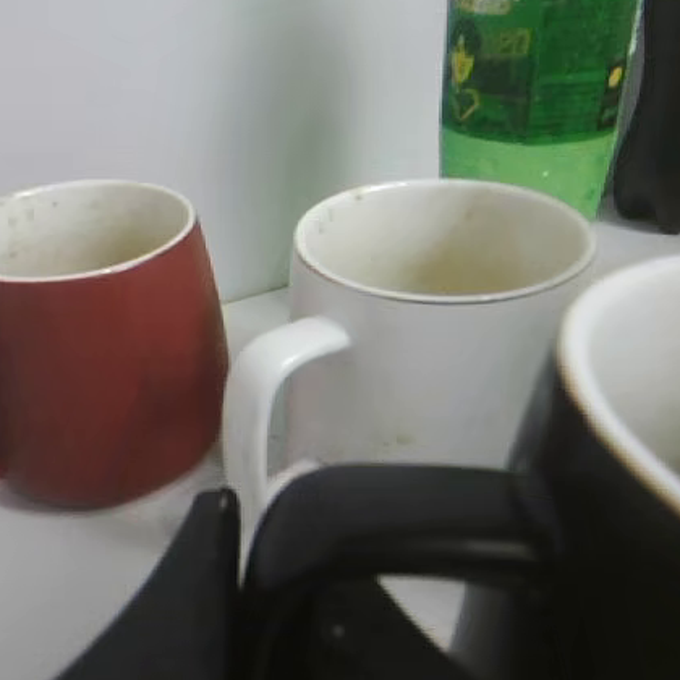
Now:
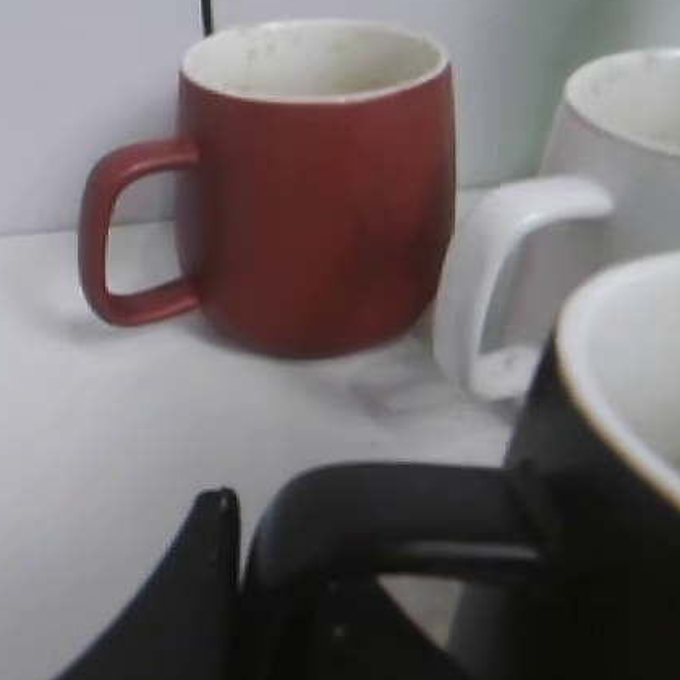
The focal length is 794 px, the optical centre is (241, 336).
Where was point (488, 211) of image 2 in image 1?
[254, 357]
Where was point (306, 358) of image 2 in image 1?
[115, 506]
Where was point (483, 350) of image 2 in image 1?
[269, 474]
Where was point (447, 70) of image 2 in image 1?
[196, 225]
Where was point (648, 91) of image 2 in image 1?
[361, 227]
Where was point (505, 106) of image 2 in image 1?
[253, 230]
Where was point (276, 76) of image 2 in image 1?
[40, 241]
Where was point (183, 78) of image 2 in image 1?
out of view
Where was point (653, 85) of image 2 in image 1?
[364, 222]
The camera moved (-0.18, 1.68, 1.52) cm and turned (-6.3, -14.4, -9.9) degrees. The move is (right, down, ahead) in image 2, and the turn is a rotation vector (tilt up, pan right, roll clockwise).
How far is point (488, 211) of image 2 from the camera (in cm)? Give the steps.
Match in image 1: (254, 357)
Lens distortion: small
Corrected for the turn = (254, 357) rotated by (6.3, 14.4, 9.9) degrees = (462, 288)
Disparity in y = 288 - 211 = 77 px
Pixels from centre = 288 - 336 = -48 px
Depth = (focal length * move down - pixels from centre * move ahead) / disparity = (794 * 1.68 - (-48) * 1.52) / 77 = (1333.92 - (-72.96)) / 77 = 1406.88 / 77 = 18.3 cm
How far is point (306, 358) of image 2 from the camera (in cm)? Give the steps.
Match in image 1: (115, 506)
Lens distortion: small
Corrected for the turn = (115, 506) rotated by (6.3, 14.4, 9.9) degrees = (296, 409)
Disparity in y = 409 - 358 = 51 px
Pixels from centre = 409 - 336 = 73 px
Depth = (focal length * move down - pixels from centre * move ahead) / disparity = (794 * 1.68 - 73 * 1.52) / 51 = (1333.92 - 110.96) / 51 = 1222.96 / 51 = 24.0 cm
